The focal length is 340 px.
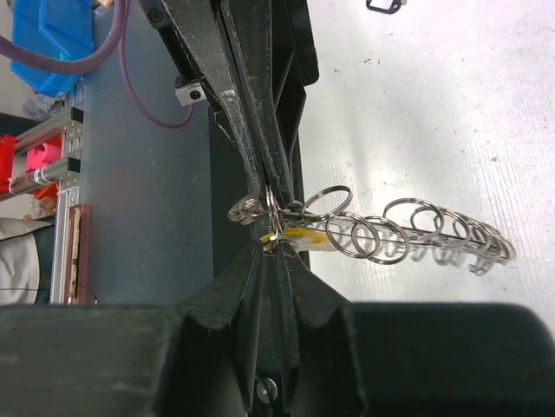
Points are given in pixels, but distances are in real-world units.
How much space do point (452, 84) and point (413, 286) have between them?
0.233m

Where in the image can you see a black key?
[383,5]

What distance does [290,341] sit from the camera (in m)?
0.074

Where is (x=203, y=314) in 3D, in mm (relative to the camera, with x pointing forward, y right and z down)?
(73, -16, 23)

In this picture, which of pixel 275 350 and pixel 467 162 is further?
pixel 275 350

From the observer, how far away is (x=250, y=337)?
93 mm

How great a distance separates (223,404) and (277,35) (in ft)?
0.488

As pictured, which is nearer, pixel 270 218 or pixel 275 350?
pixel 270 218

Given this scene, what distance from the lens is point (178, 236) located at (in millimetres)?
565

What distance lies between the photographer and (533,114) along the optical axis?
343 millimetres

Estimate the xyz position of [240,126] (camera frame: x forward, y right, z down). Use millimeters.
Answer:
(131, -13, -31)

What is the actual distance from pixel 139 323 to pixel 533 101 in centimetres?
43.4

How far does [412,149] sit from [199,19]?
0.330 meters

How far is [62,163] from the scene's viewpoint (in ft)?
2.433

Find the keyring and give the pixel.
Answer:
(408, 233)

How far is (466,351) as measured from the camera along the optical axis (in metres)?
0.031

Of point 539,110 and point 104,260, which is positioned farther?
point 104,260

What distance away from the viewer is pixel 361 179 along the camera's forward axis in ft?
1.391

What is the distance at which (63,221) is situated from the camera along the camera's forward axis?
0.742m
